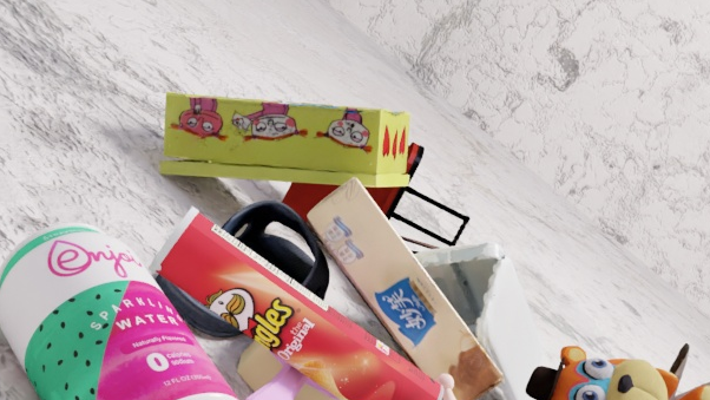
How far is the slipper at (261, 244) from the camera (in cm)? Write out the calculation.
Opposite edges: (185, 323), (312, 229)
Real span across the view ≈ 13.3 cm
Span in the image = √((312 - 185)² + (323 - 229)²) = 158 px
Focal length ≈ 1080 px
Distance = focal length × real span / span in the image = 1080 × 13.3 / 158 = 90.9 cm
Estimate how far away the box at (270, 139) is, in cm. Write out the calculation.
Opposite edges: (163, 133), (412, 150)
Real span across the view ≈ 24.3 cm
Span in the image = √((412 - 163)² + (150 - 133)²) = 250 px
Distance = focal length × real span / span in the image = 1080 × 24.3 / 250 = 105.0 cm
